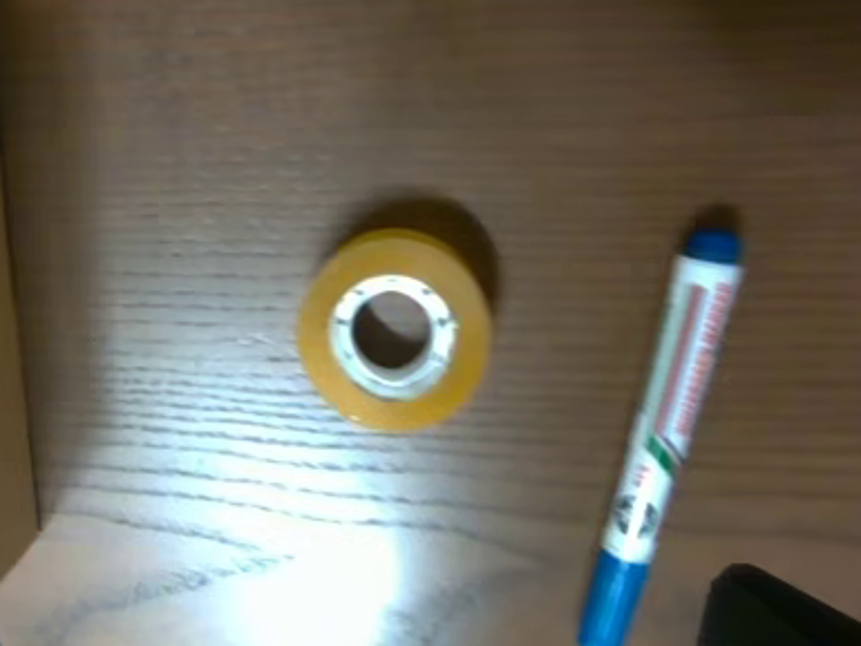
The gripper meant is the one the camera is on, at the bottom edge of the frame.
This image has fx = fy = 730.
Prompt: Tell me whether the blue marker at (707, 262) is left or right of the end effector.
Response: right

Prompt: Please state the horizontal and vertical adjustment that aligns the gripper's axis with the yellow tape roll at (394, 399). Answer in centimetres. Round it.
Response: 2 right, 2 down

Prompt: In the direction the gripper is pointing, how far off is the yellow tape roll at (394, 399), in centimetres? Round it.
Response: 11

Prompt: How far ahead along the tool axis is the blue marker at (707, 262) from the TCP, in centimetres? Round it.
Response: 11

